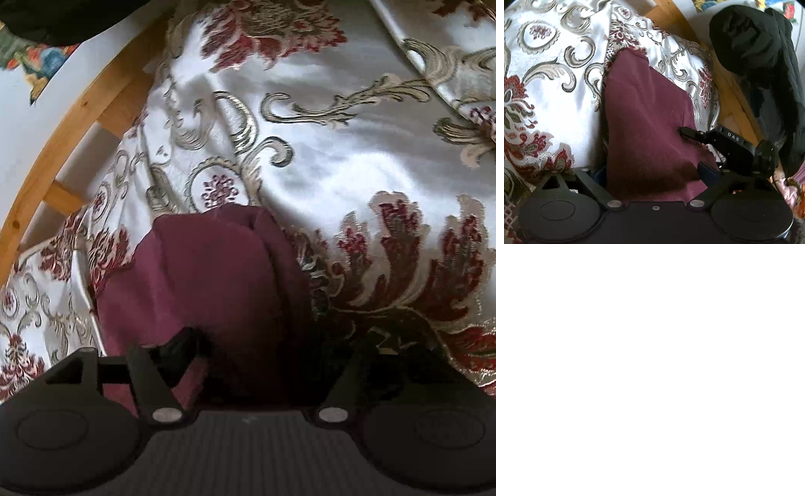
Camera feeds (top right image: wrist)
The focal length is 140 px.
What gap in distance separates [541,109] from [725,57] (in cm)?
48.4

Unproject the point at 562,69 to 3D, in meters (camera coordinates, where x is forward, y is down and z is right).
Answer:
(0.133, -0.074, -0.114)

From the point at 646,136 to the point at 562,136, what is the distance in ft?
0.277

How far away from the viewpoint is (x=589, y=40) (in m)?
0.171

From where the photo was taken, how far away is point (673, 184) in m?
0.137

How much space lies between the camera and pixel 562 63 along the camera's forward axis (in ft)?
0.440

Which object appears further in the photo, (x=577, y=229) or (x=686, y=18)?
(x=686, y=18)

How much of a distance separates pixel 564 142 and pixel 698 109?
14.70 inches

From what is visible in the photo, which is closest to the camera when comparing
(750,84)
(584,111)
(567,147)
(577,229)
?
(577,229)

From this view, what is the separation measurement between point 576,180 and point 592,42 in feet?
0.663

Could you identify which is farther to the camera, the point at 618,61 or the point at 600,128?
the point at 618,61

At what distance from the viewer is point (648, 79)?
0.691 ft

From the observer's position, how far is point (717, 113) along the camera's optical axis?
0.483 meters

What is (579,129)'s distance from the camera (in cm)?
13.1

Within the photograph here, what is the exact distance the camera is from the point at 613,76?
17.4cm

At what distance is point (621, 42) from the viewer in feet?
0.744

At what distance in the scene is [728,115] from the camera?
53.8cm

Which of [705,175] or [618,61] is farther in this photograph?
[618,61]

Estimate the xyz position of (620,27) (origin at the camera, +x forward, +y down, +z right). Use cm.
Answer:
(23.7, -22.1, -7.7)

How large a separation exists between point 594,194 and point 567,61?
0.544 feet

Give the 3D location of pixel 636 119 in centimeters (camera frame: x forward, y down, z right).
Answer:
(14.8, -1.1, -2.1)

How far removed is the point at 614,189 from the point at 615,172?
0.017m

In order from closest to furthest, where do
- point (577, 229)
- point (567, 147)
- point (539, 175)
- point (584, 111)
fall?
point (577, 229) < point (539, 175) < point (567, 147) < point (584, 111)
